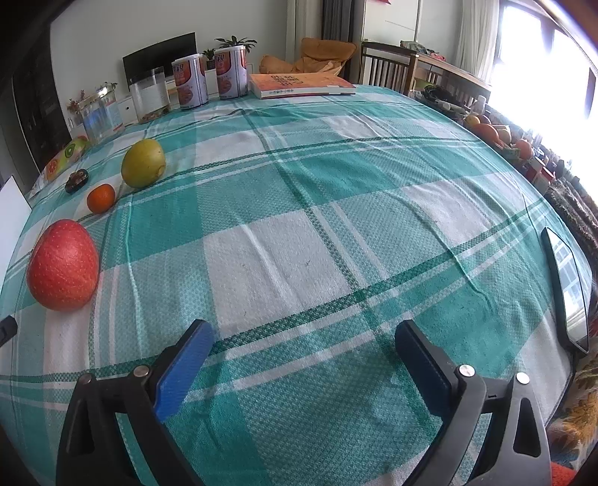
* **estimated depth of pixel [189, 315]:** 11.5 centimeters.
* **more distant: pixel [409, 429] or pixel [323, 178]:** Pixel [323, 178].
* **camera-to-pixel [284, 216] distance:** 16.4 centimeters.
* **range to pixel [232, 219]:** 16.1 centimeters.
* **pixel [258, 420] camera range:** 8.5 centimeters.
